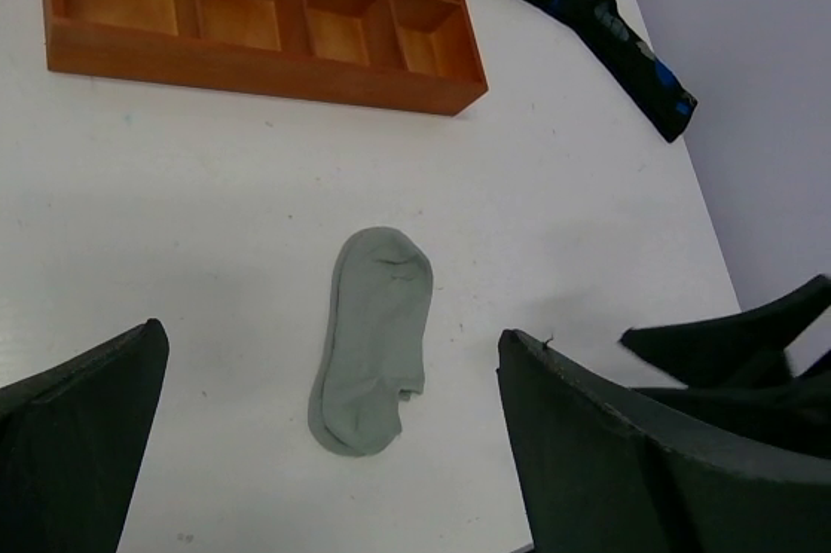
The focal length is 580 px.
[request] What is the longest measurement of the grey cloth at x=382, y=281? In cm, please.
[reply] 17.3cm.
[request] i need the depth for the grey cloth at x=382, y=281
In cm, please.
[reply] Looks like 45.6cm.
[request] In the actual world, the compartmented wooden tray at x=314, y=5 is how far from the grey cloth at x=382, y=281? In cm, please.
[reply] approx 24.2cm
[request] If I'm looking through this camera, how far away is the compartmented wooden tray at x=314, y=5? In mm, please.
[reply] Depth: 489mm.
